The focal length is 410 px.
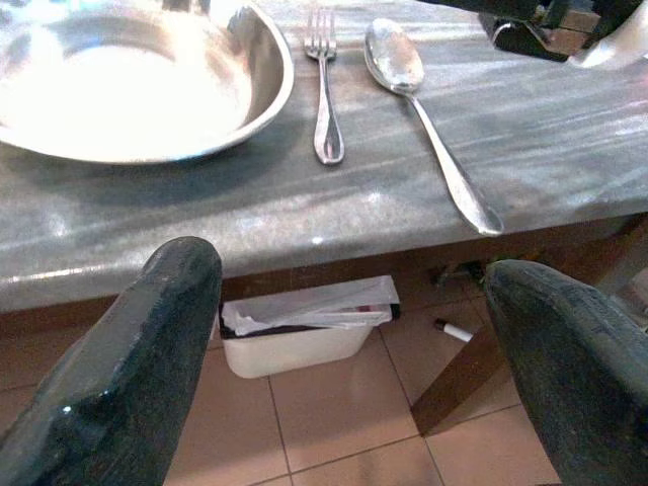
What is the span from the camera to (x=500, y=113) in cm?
27.9

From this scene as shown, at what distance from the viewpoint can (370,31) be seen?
28.6 centimetres

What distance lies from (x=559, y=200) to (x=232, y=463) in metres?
0.732

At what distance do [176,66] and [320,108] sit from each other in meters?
0.086

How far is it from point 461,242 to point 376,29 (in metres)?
0.170

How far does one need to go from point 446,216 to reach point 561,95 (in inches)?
7.49

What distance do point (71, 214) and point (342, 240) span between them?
11.6cm

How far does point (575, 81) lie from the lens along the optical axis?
1.096ft

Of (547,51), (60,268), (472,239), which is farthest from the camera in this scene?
(472,239)

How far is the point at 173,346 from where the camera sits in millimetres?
69

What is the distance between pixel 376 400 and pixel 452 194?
705 mm

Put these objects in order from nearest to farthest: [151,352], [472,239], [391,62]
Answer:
[151,352], [472,239], [391,62]

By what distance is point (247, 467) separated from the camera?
2.446ft

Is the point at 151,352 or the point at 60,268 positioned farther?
the point at 60,268

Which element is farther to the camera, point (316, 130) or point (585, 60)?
point (316, 130)

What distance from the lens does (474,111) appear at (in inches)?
10.85

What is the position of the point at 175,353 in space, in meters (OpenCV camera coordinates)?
(-0.026, 0.018, 0.070)

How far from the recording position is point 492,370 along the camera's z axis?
0.594 metres

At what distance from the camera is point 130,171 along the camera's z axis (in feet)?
0.624

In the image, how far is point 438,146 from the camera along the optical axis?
0.235 metres

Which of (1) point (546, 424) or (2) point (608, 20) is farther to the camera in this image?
(2) point (608, 20)

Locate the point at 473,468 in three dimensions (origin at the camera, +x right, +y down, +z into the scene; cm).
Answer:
(27.9, 42.9, 79.3)

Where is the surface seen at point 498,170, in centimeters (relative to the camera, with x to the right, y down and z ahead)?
(9.8, -4.3, 23.5)
